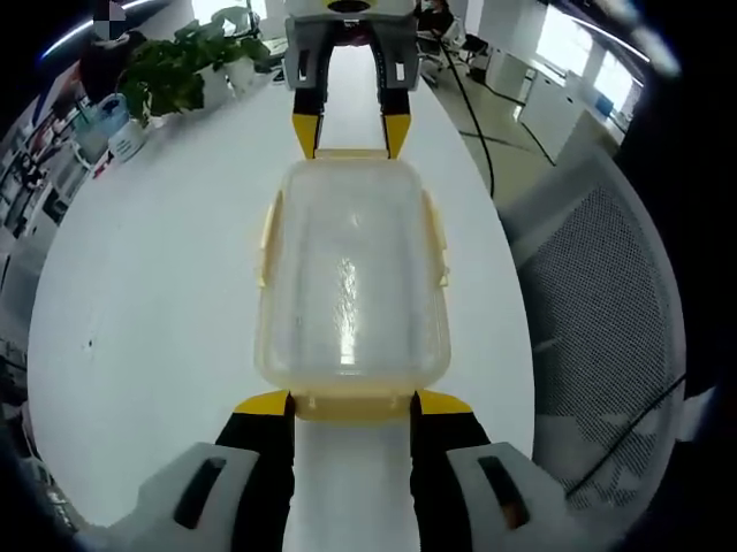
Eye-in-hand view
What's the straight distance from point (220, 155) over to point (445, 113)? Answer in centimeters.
43.5 cm

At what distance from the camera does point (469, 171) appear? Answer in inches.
12.4 in

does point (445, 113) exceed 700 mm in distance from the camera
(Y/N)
N

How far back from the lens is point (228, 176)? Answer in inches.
11.7 in

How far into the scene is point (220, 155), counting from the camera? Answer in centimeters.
32.2 cm

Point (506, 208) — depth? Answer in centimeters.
27.5 cm

